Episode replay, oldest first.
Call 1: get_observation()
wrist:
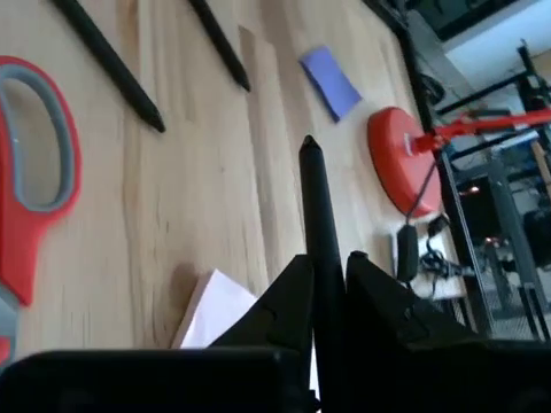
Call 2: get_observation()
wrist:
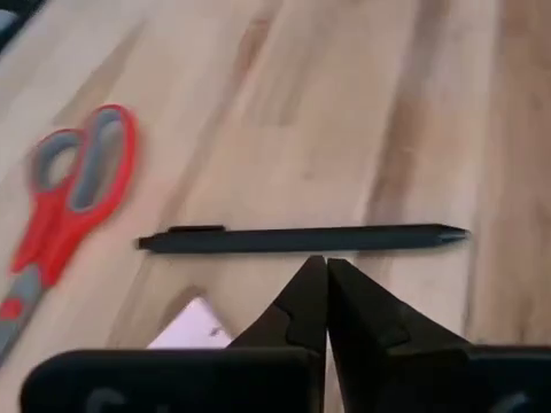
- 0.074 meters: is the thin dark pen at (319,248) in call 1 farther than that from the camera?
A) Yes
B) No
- A) Yes
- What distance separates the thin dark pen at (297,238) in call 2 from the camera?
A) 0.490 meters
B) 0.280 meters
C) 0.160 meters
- C) 0.160 meters
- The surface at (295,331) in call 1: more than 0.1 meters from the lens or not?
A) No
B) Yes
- A) No
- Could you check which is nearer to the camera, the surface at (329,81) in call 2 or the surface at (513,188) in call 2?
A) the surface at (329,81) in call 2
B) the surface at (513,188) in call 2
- B) the surface at (513,188) in call 2
